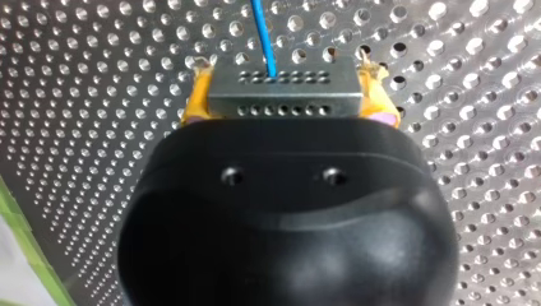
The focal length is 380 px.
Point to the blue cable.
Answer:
(266, 43)

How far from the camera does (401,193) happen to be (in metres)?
0.073

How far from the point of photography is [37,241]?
49.0 centimetres

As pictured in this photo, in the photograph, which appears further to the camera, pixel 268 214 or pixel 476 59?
pixel 476 59

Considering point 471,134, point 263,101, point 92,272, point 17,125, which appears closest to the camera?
point 263,101

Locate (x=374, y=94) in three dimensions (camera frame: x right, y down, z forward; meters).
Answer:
(0.034, -0.020, 0.125)

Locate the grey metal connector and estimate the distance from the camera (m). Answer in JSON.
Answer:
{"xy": [285, 96], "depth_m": 0.115}

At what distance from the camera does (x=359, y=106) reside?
117 millimetres

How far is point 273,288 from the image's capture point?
2.59 inches

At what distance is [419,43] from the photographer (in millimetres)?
219

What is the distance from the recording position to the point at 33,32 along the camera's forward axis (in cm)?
30.5

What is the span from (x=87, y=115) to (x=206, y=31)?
0.152 m

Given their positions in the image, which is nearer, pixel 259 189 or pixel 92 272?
pixel 259 189

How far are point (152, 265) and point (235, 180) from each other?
0.023m

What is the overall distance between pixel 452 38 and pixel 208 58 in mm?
154

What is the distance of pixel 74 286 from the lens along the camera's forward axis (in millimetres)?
526

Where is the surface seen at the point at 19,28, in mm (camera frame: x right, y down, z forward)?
(-201, -103, 308)

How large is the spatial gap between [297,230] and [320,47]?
0.629 feet

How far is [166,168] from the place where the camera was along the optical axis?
3.13 inches
